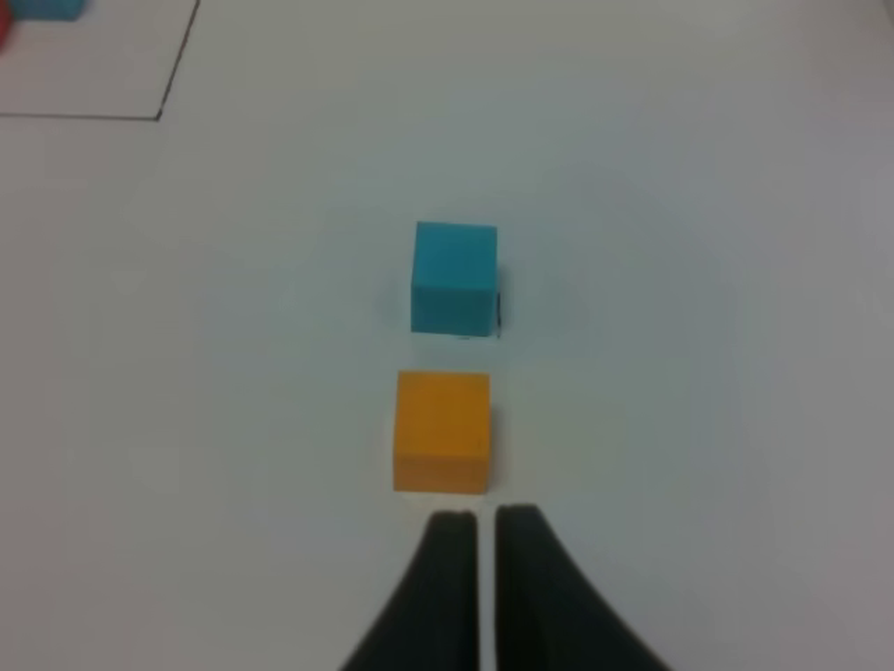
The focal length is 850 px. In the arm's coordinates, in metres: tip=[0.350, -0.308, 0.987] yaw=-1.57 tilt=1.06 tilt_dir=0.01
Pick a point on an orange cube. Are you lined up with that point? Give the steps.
Orange cube: pixel (443, 429)
Spot straight below the gripper: below the picture
Offset right in the picture ≈ 0.000 m
Offset up in the picture ≈ 0.139 m
Picture right, in the arm's axes = (cos(yaw), sin(yaw)) = (cos(-1.57), sin(-1.57)) = (0.001, -1.000)
Picture up, in the arm's axes = (-sin(yaw), cos(yaw)) = (1.000, 0.001)
Move = offset right · picture right + offset up · picture up = 0.000 · (0.001, -1.000) + 0.139 · (1.000, 0.001) = (0.139, 0.000) m
Goal = tip + move = (0.350, -0.308) + (0.139, 0.000) = (0.489, -0.308) m
Distance to move = √(0.139² + 0.000²) = 0.139 m
Lined up (within 0.02 m)? 0.139 ≥ 0.02, so no
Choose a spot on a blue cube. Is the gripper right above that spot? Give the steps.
Blue cube: pixel (454, 277)
Spot straight below the gripper: below the picture
Offset right in the picture ≈ 0.007 m
Offset up in the picture ≈ 0.221 m
Picture right, in the arm's axes = (cos(yaw), sin(yaw)) = (cos(-1.57), sin(-1.57)) = (0.001, -1.000)
Picture up, in the arm's axes = (-sin(yaw), cos(yaw)) = (1.000, 0.001)
Move = offset right · picture right + offset up · picture up = 0.007 · (0.001, -1.000) + 0.221 · (1.000, 0.001) = (0.221, -0.007) m
Goal = tip + move = (0.350, -0.308) + (0.221, -0.007) = (0.571, -0.315) m
Distance to move = √(0.221² + (-0.007)²) = 0.221 m
Lined up (within 0.02 m)? 0.221 ≥ 0.02, so no
